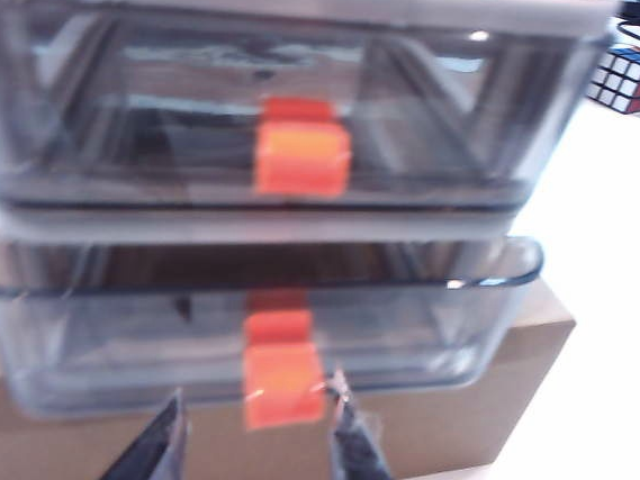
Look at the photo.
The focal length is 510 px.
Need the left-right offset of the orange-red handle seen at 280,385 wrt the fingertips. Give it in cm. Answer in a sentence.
The left/right displacement of the orange-red handle seen at 280,385 relative to the tool tip is 0.3 cm to the right.
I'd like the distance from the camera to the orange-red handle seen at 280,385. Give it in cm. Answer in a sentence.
Seen from the camera, the orange-red handle seen at 280,385 lies at a depth of 11.2 cm.
